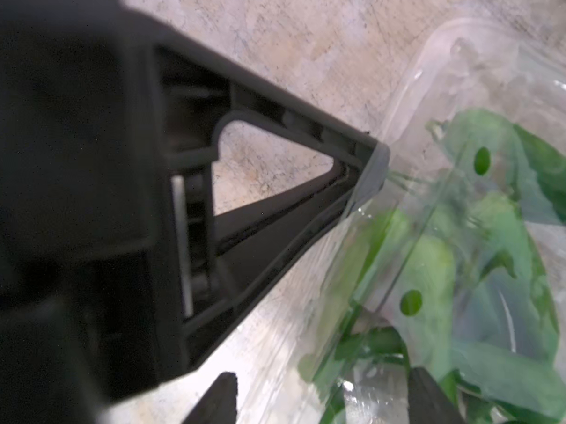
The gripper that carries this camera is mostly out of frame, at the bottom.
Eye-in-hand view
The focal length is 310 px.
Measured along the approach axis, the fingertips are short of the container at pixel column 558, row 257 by 7.2 cm.
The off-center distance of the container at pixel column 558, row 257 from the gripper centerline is 12.0 cm right.
